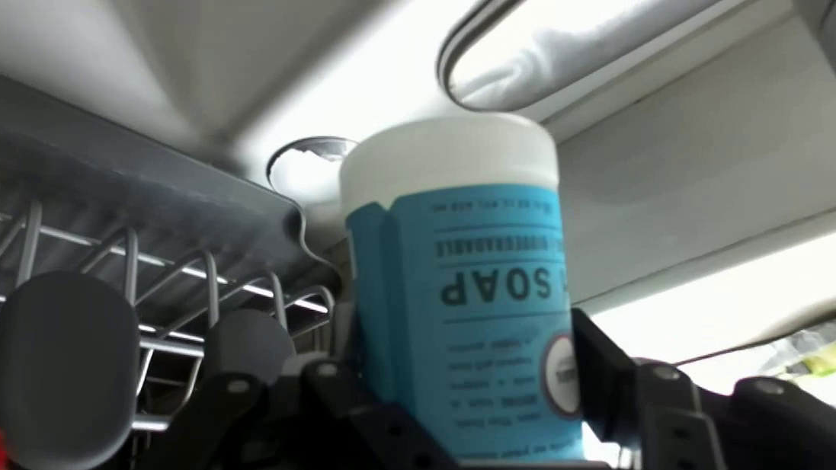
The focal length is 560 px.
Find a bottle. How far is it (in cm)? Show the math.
Position in the image: (448, 180)
Edge pixels: (356, 302), (566, 282)
Size in the image = √((566 − 356)² + (302 − 282)²) = 211 px
Actual size ≈ 5.4 cm
Distance from the camera = focal length × actual size ÷ size in the image = 560 × 5.4 ÷ 211 = 14.3 cm
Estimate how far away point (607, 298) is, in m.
0.23
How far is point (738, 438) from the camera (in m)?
0.11
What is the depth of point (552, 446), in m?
0.13
